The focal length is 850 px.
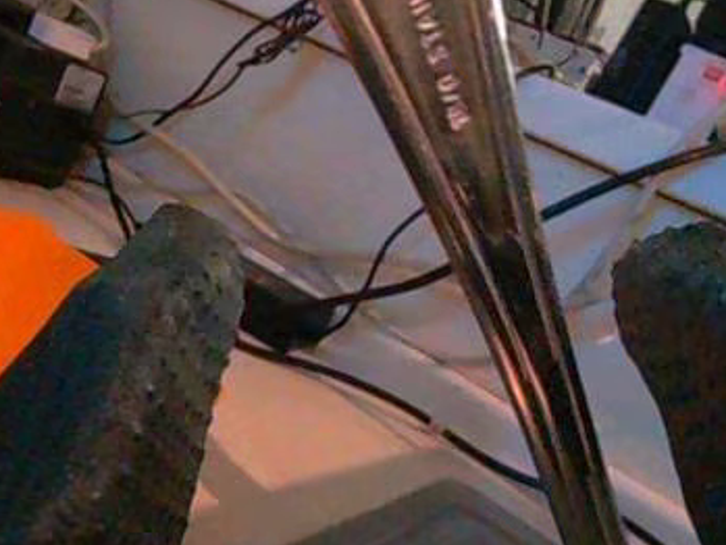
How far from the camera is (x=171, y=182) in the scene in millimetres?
653

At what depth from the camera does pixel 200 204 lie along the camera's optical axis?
2.095ft

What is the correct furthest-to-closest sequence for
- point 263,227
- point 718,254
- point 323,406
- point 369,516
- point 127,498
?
point 263,227
point 323,406
point 369,516
point 718,254
point 127,498

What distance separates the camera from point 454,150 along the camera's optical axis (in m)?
0.08

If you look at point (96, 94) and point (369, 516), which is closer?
point (369, 516)

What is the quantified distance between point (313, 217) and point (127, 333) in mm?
520

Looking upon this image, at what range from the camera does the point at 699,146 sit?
443 millimetres

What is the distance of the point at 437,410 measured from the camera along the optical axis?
0.53m

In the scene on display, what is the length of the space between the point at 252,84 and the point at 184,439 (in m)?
0.57

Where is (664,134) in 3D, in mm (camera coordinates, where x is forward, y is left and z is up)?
(455, -168, 77)

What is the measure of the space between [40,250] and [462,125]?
0.31 m

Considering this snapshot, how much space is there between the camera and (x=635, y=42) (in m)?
0.53

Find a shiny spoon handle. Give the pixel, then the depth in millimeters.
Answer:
(437,98), 75 millimeters

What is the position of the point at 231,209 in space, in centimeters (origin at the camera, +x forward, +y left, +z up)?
(62.4, 9.9, 4.8)

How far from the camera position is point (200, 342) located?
0.276ft

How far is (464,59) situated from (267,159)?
550 millimetres

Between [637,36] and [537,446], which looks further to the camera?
[637,36]

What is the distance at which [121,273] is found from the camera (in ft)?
0.27
